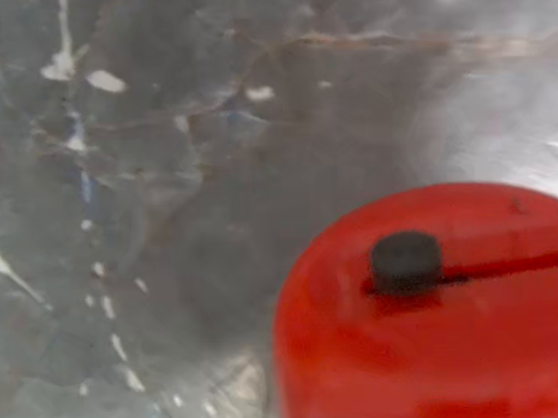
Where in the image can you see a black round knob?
(406, 261)

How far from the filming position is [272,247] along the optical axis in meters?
0.101

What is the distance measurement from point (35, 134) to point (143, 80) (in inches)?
0.67

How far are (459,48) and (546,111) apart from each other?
18mm

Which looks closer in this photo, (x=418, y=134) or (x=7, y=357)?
(x=418, y=134)

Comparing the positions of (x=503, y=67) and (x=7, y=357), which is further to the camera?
(x=7, y=357)

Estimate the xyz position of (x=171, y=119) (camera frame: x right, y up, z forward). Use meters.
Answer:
(-0.014, 0.013, 0.096)

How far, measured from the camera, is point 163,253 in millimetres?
103

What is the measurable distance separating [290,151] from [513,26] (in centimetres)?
4.0

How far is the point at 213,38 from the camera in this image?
9.1cm

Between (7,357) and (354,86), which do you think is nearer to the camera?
(354,86)

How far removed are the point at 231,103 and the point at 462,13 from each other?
0.038 metres

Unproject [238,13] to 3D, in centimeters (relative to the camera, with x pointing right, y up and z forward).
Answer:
(-0.5, 2.7, 9.0)

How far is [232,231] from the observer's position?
0.331 ft

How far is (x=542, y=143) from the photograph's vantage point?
89 mm

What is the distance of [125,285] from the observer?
0.348ft

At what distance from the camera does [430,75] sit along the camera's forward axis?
8.8 cm

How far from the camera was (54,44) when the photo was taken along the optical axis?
95mm
